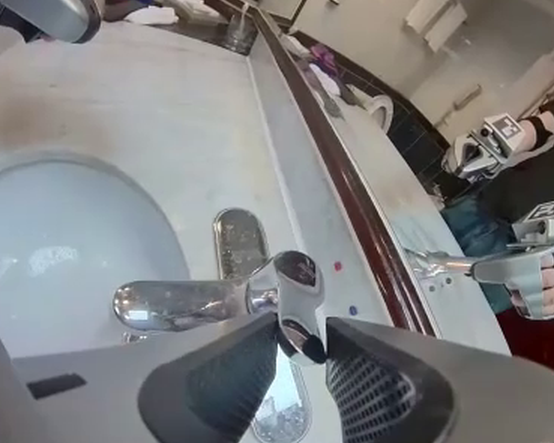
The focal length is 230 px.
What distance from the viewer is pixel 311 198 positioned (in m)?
0.308

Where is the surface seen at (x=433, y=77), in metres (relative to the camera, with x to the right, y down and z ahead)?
(1.174, -1.087, 1.278)

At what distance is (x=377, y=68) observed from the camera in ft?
4.190

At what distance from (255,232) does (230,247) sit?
4.2cm

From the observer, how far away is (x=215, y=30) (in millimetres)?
664

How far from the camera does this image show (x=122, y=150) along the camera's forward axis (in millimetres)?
270

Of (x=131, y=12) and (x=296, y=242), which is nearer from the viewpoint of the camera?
(x=296, y=242)

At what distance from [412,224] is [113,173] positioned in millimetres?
606

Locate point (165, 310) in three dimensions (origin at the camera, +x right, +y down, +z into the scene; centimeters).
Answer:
(-6.7, 5.3, 12.8)

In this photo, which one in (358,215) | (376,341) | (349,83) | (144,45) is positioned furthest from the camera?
(349,83)

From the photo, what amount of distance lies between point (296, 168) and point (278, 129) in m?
0.112

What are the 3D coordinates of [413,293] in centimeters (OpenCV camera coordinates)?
(11.8, 6.6, 17.5)

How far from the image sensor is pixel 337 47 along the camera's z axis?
1.141m

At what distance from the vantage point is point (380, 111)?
1332 millimetres

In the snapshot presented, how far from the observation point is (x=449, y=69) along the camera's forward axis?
3.790 feet

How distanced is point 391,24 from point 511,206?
130.5cm

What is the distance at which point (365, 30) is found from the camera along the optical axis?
103.4 centimetres

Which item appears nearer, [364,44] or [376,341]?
[376,341]

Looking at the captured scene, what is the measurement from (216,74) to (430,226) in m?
0.703

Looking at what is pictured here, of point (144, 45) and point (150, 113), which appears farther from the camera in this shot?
point (144, 45)

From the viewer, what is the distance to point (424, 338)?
0.237ft

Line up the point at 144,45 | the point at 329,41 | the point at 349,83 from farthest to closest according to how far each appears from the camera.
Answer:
the point at 349,83 > the point at 329,41 > the point at 144,45
